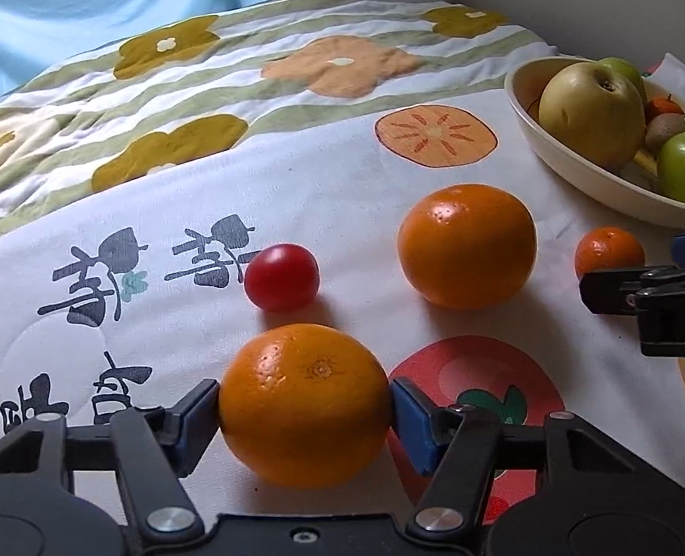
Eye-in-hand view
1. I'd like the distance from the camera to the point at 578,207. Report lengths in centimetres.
Approx. 24.4 centimetres.
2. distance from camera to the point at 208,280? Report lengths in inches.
Approx. 8.6 inches.
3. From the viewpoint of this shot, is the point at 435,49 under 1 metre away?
Yep.
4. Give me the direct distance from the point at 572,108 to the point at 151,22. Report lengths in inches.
Approx. 56.0 inches.
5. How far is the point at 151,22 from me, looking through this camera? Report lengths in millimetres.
Approx. 1205 millimetres.
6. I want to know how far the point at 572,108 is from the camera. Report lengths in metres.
Approx. 0.230 metres.
